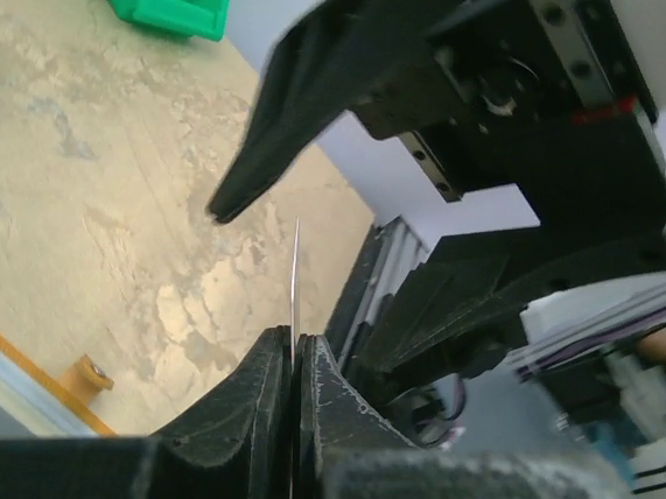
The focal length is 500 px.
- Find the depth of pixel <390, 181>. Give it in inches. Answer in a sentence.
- From the lens, pixel <390, 181> is about 28.8in away.
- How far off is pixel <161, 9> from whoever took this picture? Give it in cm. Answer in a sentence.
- Seen from the camera, pixel <161, 9> lies at a depth of 47.9cm.
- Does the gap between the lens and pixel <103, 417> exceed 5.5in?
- yes
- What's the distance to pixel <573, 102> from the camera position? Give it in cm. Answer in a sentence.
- The camera sees pixel <573, 102> at a depth of 16.4cm.
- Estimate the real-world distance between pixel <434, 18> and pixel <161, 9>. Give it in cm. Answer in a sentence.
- From pixel <434, 18> to pixel <161, 9> it is 42.2cm.
